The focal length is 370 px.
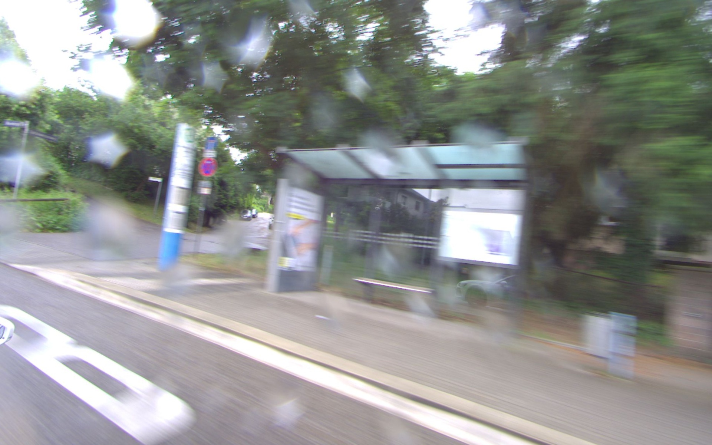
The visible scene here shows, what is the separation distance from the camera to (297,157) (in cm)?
902

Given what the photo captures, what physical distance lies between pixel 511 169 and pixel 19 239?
13.0 metres

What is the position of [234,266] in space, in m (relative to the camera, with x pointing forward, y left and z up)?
(10.53, 3.55, -0.95)

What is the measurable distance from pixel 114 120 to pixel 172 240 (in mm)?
16034

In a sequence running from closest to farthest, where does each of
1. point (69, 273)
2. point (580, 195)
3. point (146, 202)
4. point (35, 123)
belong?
point (69, 273)
point (580, 195)
point (35, 123)
point (146, 202)

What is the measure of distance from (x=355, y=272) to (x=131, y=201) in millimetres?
19501

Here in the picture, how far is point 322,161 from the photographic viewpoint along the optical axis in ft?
28.8

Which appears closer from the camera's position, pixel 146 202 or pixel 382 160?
pixel 382 160

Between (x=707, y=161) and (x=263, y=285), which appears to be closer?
(x=707, y=161)

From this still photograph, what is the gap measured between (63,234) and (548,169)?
1539 centimetres

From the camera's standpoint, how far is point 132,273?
24.4 ft

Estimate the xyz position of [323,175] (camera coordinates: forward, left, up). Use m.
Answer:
(8.67, 0.82, 1.30)

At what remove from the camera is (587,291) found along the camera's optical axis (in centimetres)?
913

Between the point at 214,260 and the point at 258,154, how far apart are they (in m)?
3.41

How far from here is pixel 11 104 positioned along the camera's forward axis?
13999 millimetres

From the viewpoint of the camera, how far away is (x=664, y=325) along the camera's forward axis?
7.26 meters

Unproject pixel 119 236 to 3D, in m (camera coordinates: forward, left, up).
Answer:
(14.42, 9.40, -0.15)

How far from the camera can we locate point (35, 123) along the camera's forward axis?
1558 cm

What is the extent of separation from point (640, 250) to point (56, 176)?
70.8 ft

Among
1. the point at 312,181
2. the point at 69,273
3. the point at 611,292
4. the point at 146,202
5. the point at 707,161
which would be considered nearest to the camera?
the point at 707,161

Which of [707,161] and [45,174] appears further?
[45,174]

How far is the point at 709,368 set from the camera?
21.1 feet

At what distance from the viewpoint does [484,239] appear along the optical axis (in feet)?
22.8
